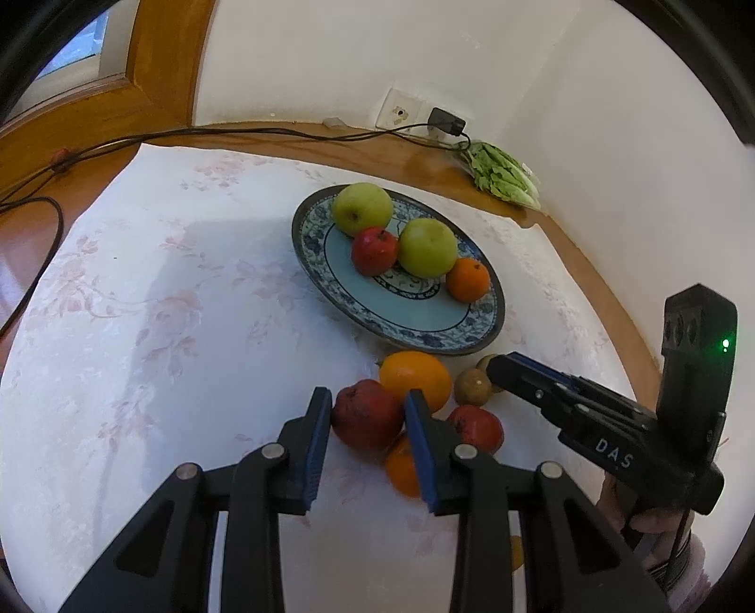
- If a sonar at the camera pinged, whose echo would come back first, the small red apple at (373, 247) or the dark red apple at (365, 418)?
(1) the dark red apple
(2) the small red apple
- (1) the dark red apple
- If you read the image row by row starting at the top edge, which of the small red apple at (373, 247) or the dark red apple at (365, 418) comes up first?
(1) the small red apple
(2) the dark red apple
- (1) the small red apple
